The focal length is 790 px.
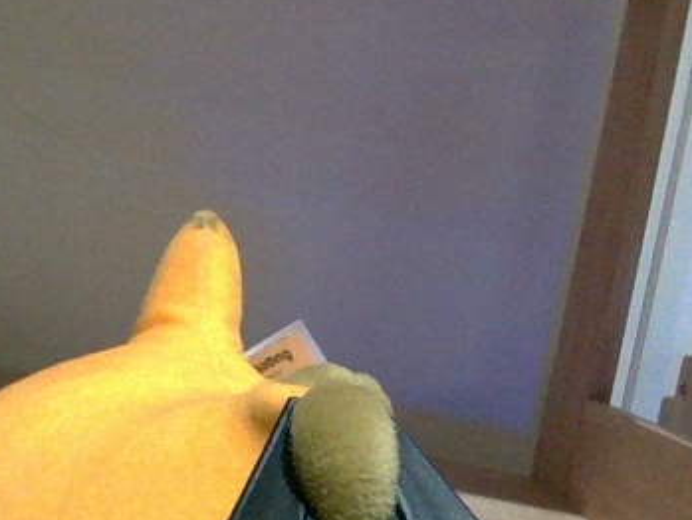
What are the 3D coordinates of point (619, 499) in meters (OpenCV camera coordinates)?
(0.163, 0.144, 0.493)

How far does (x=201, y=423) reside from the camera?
122 millimetres

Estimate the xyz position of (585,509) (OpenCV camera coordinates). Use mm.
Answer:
(155, 162, 533)

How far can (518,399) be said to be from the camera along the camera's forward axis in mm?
646

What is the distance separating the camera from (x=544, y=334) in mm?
648

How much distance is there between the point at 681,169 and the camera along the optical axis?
633mm

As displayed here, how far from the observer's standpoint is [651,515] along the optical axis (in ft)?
1.49

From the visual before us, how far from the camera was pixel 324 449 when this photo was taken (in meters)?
0.08

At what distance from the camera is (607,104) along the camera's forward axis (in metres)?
0.62

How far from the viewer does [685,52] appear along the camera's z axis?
22.72 inches

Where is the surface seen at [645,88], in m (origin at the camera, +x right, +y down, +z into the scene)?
(0.211, -0.122, 0.581)

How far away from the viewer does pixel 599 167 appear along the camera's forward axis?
0.62m

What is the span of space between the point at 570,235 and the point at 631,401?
13.6cm

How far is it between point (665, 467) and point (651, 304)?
0.20 meters
